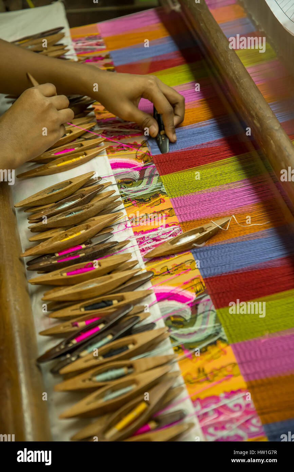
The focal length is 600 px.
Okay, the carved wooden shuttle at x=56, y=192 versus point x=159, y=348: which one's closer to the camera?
point x=159, y=348
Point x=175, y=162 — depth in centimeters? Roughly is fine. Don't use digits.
ninety centimetres
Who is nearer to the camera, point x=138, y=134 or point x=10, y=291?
point x=10, y=291
